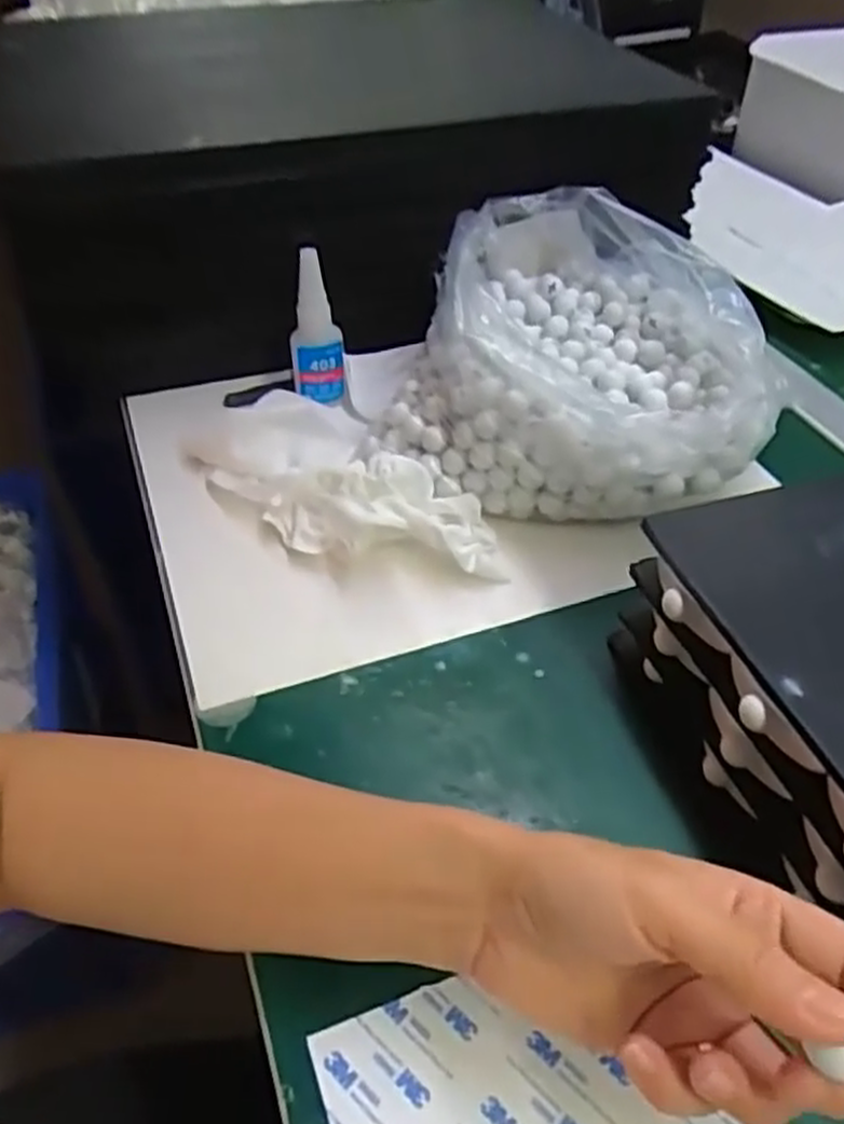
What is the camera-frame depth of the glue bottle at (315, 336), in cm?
54.6
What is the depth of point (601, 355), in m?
0.46
